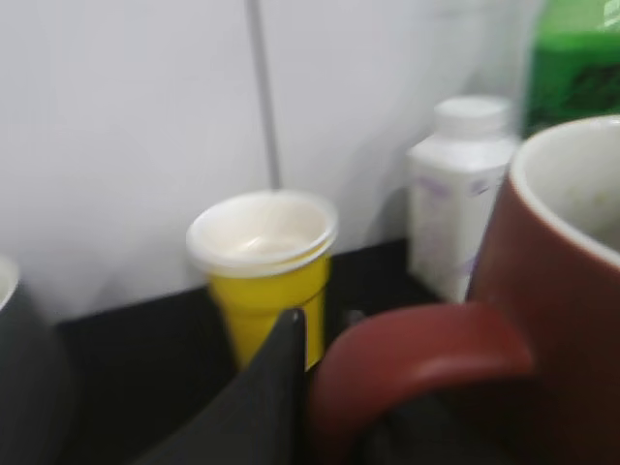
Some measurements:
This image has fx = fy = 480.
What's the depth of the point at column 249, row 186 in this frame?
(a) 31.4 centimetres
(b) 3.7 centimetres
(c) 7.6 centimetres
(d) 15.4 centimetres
(a) 31.4 centimetres
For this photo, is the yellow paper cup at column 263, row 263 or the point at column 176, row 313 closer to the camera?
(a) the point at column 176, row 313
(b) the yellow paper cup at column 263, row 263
(b) the yellow paper cup at column 263, row 263
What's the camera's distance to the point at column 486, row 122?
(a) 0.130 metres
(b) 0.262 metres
(b) 0.262 metres
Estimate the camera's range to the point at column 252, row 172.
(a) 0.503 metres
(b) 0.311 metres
(b) 0.311 metres
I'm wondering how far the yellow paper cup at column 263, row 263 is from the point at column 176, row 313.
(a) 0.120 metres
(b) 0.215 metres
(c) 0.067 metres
(a) 0.120 metres
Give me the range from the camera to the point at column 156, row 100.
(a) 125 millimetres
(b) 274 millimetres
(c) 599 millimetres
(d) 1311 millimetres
(b) 274 millimetres
